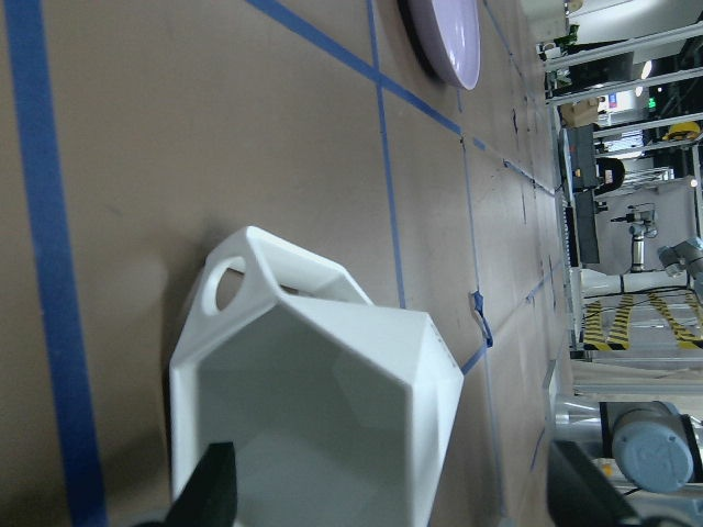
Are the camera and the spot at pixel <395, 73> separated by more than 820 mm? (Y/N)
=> N
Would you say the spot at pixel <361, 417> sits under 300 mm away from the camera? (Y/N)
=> Y
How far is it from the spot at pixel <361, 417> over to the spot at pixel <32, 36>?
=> about 126 mm
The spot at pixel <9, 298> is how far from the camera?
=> about 115 mm
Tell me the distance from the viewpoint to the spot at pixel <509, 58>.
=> about 990 mm
